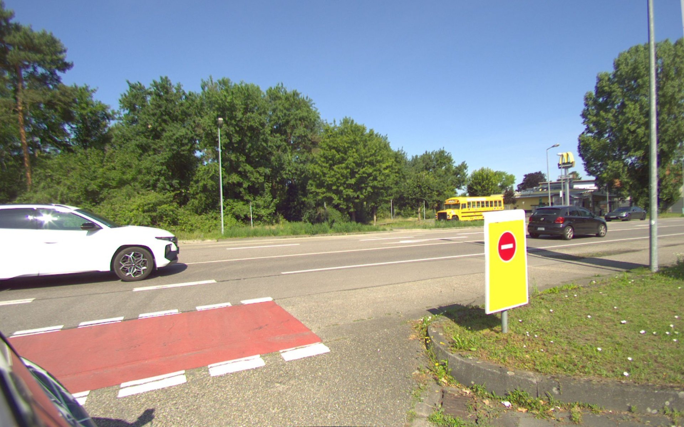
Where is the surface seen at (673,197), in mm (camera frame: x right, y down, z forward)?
(60355, -2562, 63603)

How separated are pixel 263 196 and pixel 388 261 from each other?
27.4 m

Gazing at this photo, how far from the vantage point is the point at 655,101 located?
7.04 metres

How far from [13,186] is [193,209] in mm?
16053

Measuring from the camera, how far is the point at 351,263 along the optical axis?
27.8 ft

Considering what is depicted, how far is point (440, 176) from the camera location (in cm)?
7854

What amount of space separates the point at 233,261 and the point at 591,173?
69.0 m

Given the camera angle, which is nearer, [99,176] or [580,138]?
[99,176]

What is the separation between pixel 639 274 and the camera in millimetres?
5990

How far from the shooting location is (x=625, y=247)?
11.5 metres

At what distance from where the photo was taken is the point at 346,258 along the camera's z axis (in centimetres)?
947

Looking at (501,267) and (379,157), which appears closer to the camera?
(501,267)

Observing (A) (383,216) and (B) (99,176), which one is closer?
(B) (99,176)

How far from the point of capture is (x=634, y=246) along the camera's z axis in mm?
11716

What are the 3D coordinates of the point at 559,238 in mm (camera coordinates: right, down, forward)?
(8989, 1029, 14335)

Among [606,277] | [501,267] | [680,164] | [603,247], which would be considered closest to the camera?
[606,277]

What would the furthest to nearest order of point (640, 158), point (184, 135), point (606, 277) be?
point (640, 158) > point (184, 135) > point (606, 277)

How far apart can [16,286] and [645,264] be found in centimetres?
1232

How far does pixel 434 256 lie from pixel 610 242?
783cm

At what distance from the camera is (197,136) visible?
30683mm

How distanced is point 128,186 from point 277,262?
76.4 ft

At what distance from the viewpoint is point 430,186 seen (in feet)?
151

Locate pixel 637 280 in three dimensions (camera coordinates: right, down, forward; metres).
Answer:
(4.59, 1.02, 5.43)
